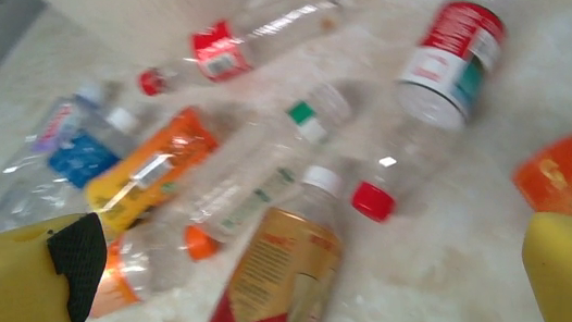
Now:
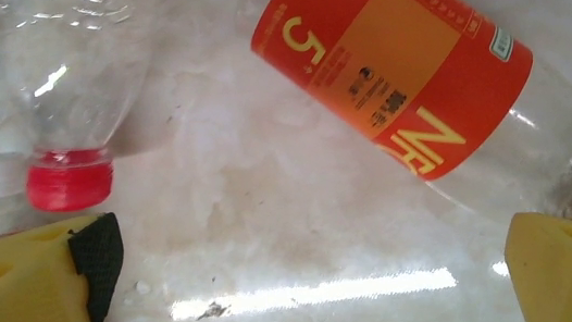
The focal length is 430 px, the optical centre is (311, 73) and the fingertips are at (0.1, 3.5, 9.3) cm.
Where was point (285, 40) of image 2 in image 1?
[543, 173]
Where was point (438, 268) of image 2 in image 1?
out of view
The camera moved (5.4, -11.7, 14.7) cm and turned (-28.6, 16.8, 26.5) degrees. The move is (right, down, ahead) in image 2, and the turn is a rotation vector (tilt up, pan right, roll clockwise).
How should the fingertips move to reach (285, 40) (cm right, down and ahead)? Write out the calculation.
Match in image 1: (543, 173)
Lens distortion: small
With the camera's turn undone = (543, 173) rotated by (28.6, -16.8, -26.5) degrees = (380, -122)
Parallax in y = -122 − 40 = -162 px
Pixels from centre = -122 − 73 = -195 px
Depth = (focal length × move down − pixels from centre × move ahead) ÷ parallax = (430 × (-11.7) − (-195) × 14.7) ÷ (-162) = (-5031 − (-2866.5)) ÷ (-162) = -2164.5 ÷ (-162) = 13.4 cm
Right of the camera = (x − centre x) × depth ÷ focal length = (285 − 311) × 13.4 ÷ 430 = -0.8 cm
Down from the camera = (y − centre y) × depth ÷ focal length = (40 − 73) × 13.4 ÷ 430 = -1.0 cm
Offset = (right, down, depth) − fingertips = (-0.8, -1.0, 13.4) − (0.1, 3.5, 9.3) = (-0.9, -4.5, 4.1) cm
If I closed now, would that point be between the fingertips? no
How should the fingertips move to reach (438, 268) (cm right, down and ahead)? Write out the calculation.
Match in image 1: out of view, so can't triangulate
Depth by eye ≈ 18.2 cm
Right of the camera = (x − centre x) × depth ÷ focal length = (438 − 311) × 18.2 ÷ 430 = 5.4 cm
Down from the camera = (y − centre y) × depth ÷ focal length = (268 − 73) × 18.2 ÷ 430 = 8.3 cm
Offset = (right, down, depth) − fingertips = (5.4, 8.3, 18.2) − (0.1, 3.5, 9.3) = (5.3, 4.8, 8.9) cm
If I closed now, would that point be between the fingertips? no
